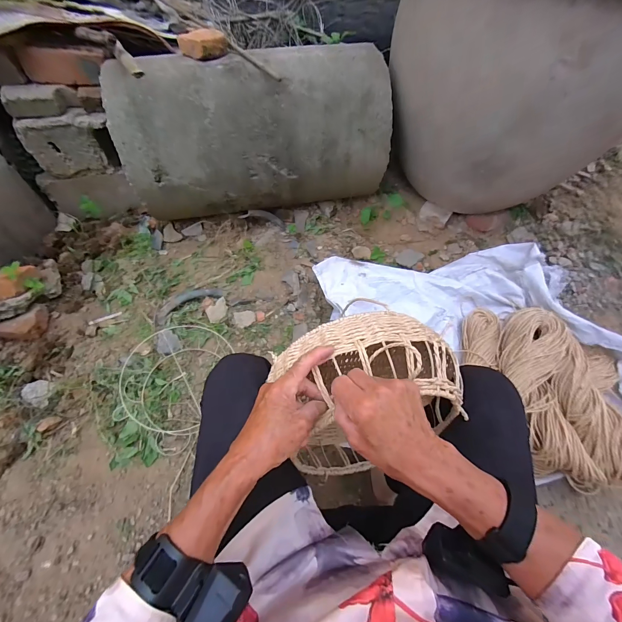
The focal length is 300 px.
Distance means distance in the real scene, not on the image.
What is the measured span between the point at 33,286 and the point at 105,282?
0.637ft

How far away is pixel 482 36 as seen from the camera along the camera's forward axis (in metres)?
0.780

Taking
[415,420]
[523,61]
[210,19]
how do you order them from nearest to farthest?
1. [415,420]
2. [523,61]
3. [210,19]

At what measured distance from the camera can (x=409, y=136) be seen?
117.4 cm

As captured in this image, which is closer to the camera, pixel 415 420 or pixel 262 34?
pixel 415 420

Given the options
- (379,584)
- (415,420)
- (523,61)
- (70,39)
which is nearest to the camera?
(379,584)

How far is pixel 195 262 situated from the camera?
1.190 metres

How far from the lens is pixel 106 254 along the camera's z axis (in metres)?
1.158

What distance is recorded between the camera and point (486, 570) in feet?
0.870

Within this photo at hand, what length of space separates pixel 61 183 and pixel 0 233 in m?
0.329

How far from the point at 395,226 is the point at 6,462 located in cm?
150.5

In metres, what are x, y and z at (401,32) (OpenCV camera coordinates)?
(0.301, -0.921, 0.998)

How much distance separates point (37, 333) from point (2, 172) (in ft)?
1.920

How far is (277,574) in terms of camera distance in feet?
1.019

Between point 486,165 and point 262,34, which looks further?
point 262,34

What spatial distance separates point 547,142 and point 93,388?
5.036 feet

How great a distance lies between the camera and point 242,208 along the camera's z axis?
3.757ft

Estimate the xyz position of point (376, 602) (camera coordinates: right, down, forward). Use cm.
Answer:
(4.9, 21.8, 22.5)

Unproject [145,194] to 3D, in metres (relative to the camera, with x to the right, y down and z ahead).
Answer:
(-0.549, -0.388, 1.002)

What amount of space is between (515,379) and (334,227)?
2.769ft

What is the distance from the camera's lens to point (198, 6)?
1.224m

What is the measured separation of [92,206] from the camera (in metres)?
1.227

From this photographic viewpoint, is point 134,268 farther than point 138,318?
Yes
